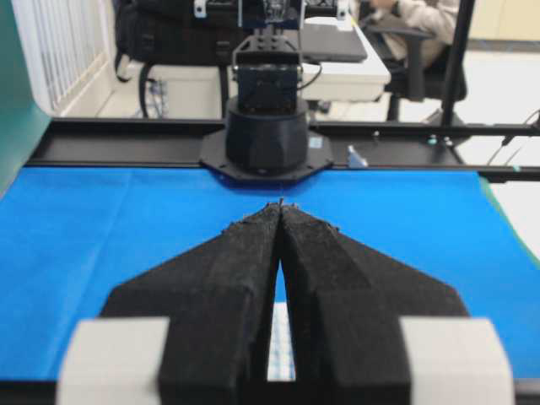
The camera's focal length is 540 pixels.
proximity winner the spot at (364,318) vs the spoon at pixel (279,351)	not visible
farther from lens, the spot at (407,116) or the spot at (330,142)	the spot at (407,116)
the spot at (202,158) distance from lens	83 cm
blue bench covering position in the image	(102,237)
